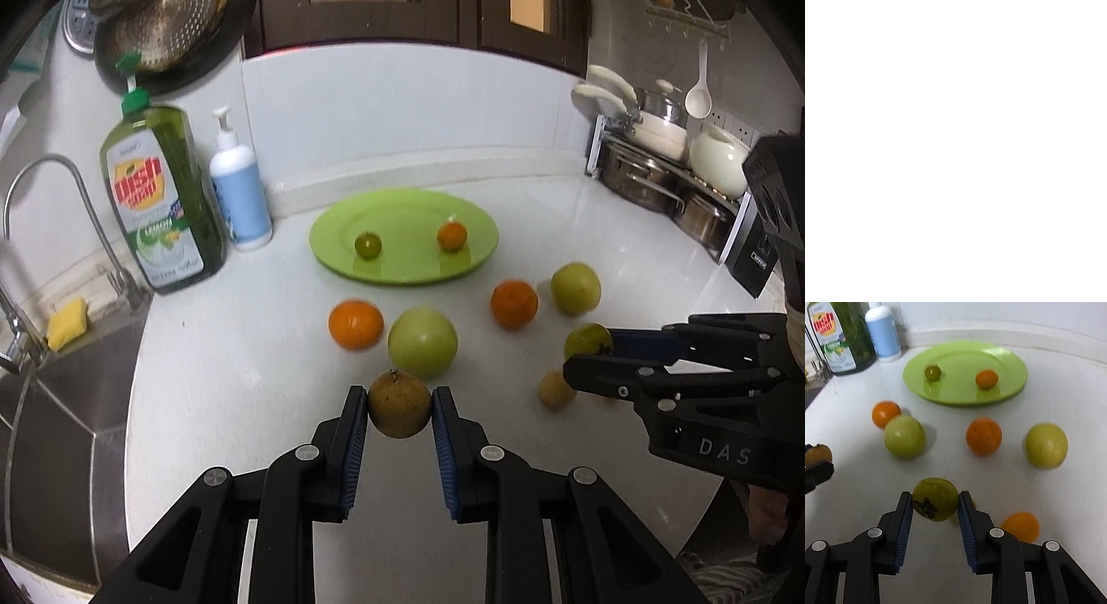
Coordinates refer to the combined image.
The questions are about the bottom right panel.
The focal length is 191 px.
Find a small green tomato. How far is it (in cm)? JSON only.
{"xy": [935, 499], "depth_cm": 10.5}
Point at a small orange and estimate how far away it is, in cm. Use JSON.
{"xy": [1022, 527], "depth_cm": 13.3}
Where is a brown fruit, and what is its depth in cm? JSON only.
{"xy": [816, 454], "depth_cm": 13.7}
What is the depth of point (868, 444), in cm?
25.1
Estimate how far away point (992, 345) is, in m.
0.351
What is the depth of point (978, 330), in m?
0.378
